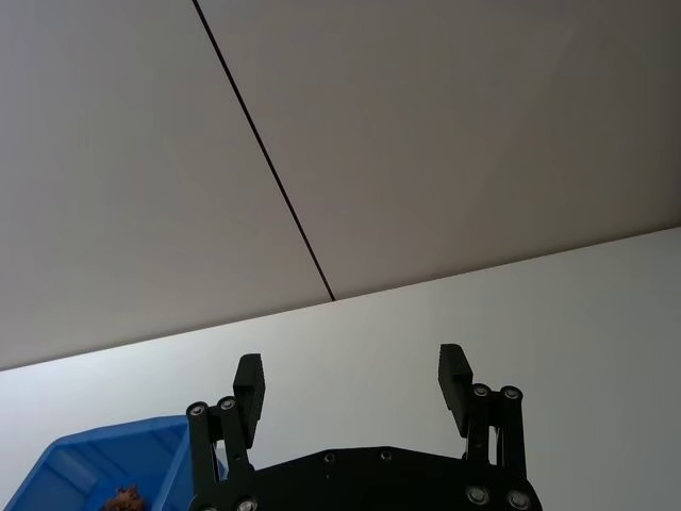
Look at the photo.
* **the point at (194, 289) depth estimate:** 60.6 cm
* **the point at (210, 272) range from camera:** 58.5 cm
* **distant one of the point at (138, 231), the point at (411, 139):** the point at (138, 231)
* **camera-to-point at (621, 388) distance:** 34.8 cm
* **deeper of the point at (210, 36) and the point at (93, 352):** the point at (93, 352)
